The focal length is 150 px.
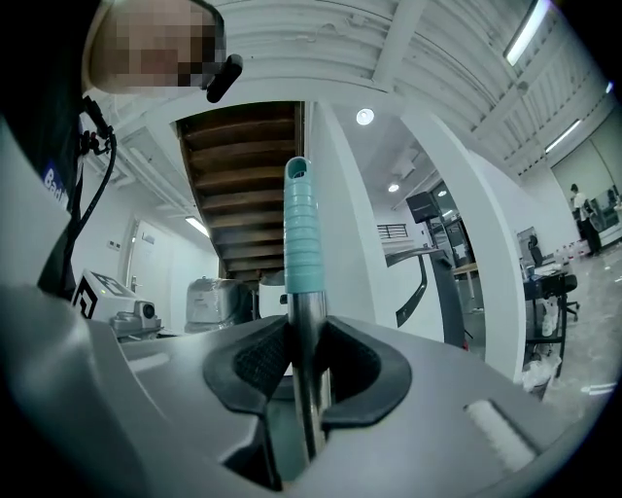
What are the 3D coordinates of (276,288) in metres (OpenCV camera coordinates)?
(-0.282, 0.376, 1.126)

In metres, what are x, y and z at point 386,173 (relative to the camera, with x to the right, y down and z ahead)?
(3.317, -3.016, 5.776)

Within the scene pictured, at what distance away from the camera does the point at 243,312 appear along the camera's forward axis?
1359 millimetres

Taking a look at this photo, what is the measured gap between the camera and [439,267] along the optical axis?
32.01 inches

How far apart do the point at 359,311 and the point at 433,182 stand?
24.560ft

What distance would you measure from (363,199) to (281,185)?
1.207 m

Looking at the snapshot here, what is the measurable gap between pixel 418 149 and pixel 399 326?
6.554m

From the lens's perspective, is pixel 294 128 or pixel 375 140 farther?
pixel 375 140

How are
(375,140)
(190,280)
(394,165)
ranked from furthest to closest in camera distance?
(394,165) → (375,140) → (190,280)

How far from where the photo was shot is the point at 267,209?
1.791 m

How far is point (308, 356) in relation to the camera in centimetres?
8.1

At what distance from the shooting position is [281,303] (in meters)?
1.075

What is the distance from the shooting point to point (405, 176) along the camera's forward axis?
536.3 centimetres

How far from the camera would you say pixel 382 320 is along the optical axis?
485 millimetres

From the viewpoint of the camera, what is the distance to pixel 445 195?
497.1 centimetres

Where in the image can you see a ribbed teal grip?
(299,225)

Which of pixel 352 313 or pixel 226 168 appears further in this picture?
pixel 226 168

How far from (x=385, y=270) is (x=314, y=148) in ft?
4.288
